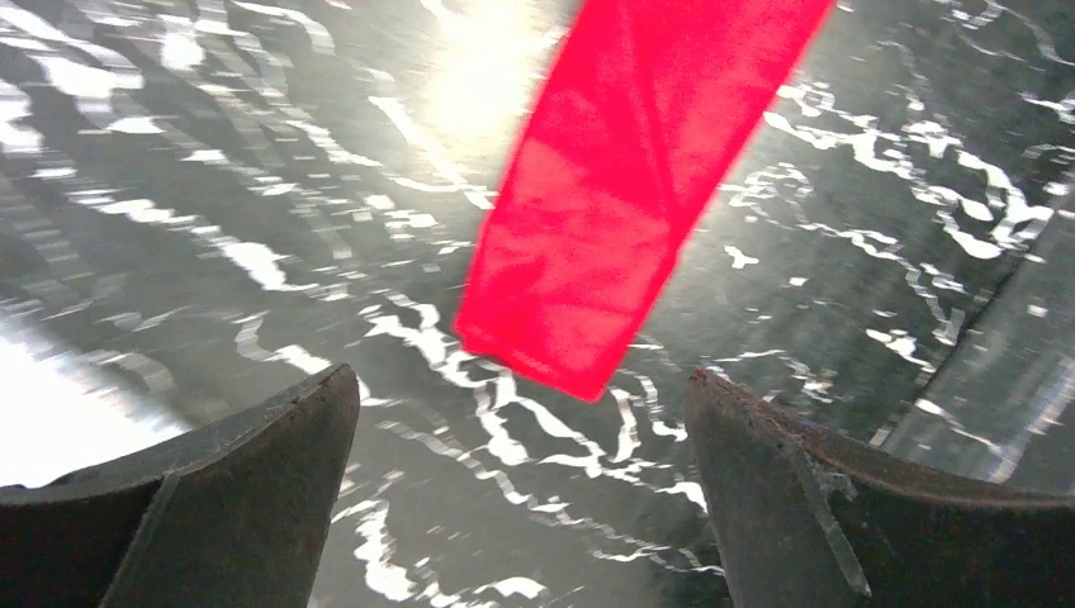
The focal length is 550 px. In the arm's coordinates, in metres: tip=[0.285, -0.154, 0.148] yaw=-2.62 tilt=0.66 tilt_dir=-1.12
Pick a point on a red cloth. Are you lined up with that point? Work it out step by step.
Red cloth: at (673, 66)
Where the gripper would land if lowered straight down: (508, 294)
Offset right in the picture ~ 0.074 m
Offset up in the picture ~ 0.102 m
Picture right, in the arm's axes = (cos(yaw), sin(yaw)) = (cos(-2.62), sin(-2.62)) = (-0.867, -0.498)
Picture up, in the arm's axes = (-sin(yaw), cos(yaw)) = (0.498, -0.867)
Move = offset right * picture right + offset up * picture up = 0.074 * (-0.867, -0.498) + 0.102 * (0.498, -0.867) = (-0.013, -0.125) m
Target = tip + move = (0.285, -0.154) + (-0.013, -0.125) = (0.272, -0.279) m
Length of the move = sqrt((-0.013)**2 + (-0.125)**2) = 0.126 m
Lined up (within 0.02 m)? 0.126 >= 0.02, so no
